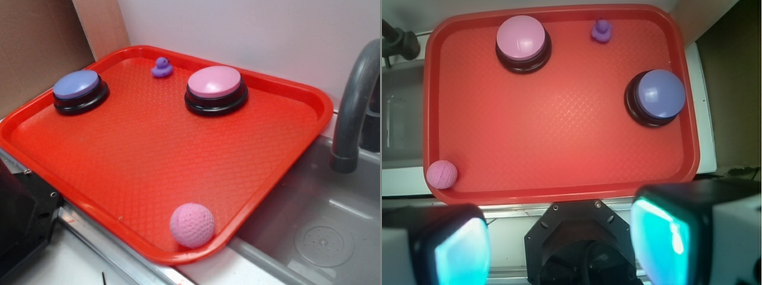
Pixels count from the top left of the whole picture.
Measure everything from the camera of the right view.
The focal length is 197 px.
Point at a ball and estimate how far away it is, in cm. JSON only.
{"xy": [442, 174], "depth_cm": 28.2}
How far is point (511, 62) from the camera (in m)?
0.30
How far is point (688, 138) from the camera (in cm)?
30.0
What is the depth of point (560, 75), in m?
0.32
